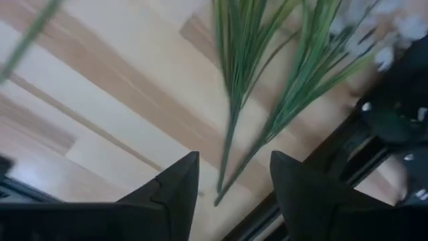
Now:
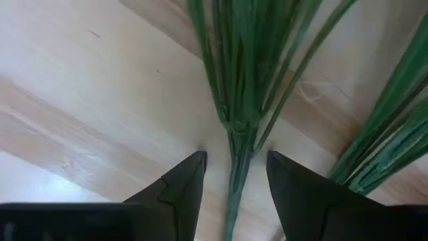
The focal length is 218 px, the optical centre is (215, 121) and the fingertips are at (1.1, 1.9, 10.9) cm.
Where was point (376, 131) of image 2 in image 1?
[284, 96]
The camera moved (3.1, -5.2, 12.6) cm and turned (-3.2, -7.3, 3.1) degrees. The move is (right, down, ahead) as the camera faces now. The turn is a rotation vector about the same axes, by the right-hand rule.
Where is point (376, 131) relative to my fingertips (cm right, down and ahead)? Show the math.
Match in image 1: (284, 96)
Lens distortion: small
Without the rotation = (284, 96) rotated by (3.2, 7.3, -3.1) degrees = (315, 77)
Disparity in x = 315 - 376 = -61 px
Pixels from centre = 315 - 215 = 100 px
Depth = (focal length * move right - pixels from centre * move ahead) / disparity = (218 * 3.1 - 100 * 12.6) / (-61) = (675.8 - 1260) / (-61) = -584.2 / (-61) = 9.6 cm
Right of the camera = (x - centre x) * depth / focal length = (376 - 215) * 9.6 / 218 = 7.1 cm
Down from the camera = (y - centre y) * depth / focal length = (131 - 121) * 9.6 / 218 = 0.4 cm
Offset = (right, down, depth) - fingertips = (7.1, 0.4, 9.6) - (1.1, 1.9, 10.9) = (6.0, -1.5, -1.3) cm
Would closing now pinch that exact spot? no
